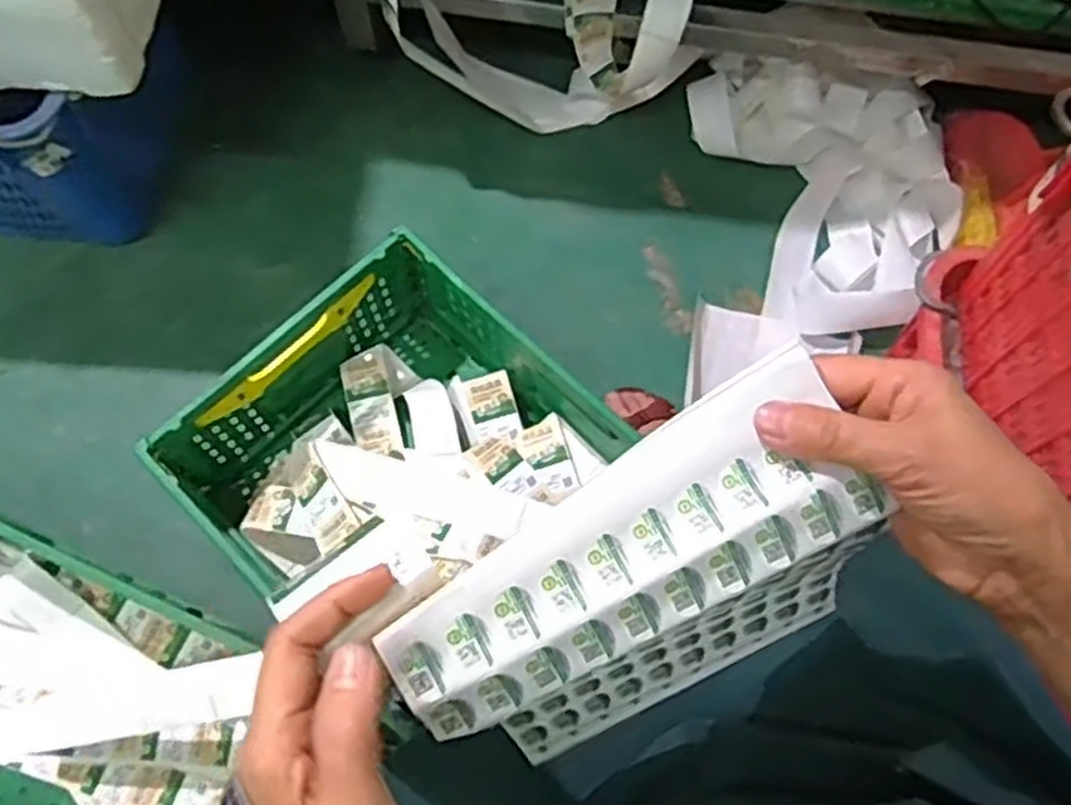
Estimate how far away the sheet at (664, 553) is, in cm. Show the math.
Endpoints: (400, 693), (836, 400)
Actual size ≈ 26.2 cm
Size in the image = √((836 - 400)² + (693 - 400)²) = 525 px
Focal length ≈ 830 px
Distance = focal length · actual size / size in the image = 830 · 26.2 / 525 = 41.4 cm
